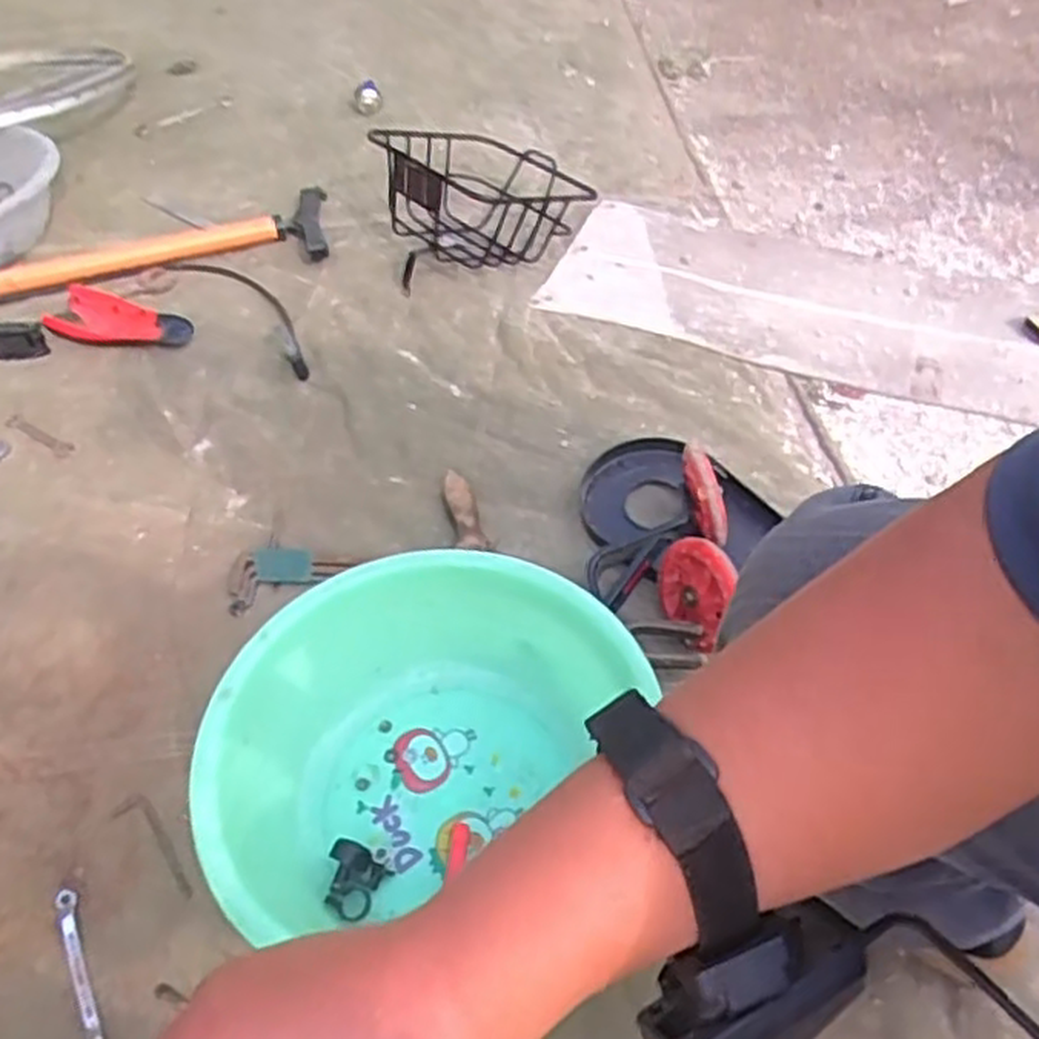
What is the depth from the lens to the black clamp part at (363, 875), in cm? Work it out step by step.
Opposite edges: (370, 849), (332, 911)
True size across the view ≈ 5.9 cm
Size in pixels = √((370 − 332)² + (911 − 849)²) = 73 px
Focal length ≈ 900 px
Distance = focal length × true size ÷ size in pixels = 900 × 5.9 ÷ 73 = 72.7 cm
